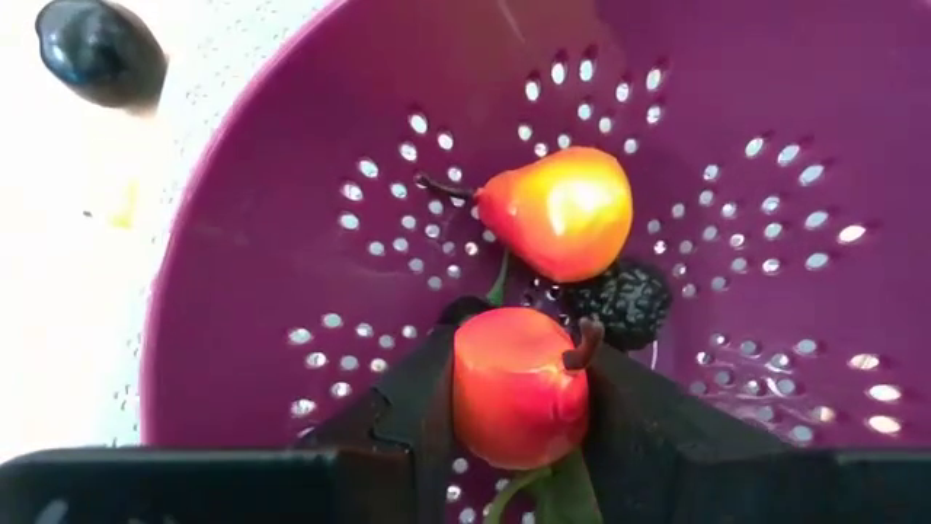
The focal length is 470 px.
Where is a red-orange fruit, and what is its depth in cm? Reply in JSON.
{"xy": [518, 386], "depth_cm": 8.3}
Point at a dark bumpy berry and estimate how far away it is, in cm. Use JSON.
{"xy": [623, 303], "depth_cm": 11.4}
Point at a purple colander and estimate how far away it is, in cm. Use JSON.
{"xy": [262, 291], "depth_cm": 9.0}
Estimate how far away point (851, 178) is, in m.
0.09
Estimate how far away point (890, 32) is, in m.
0.08
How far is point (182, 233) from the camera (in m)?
0.07
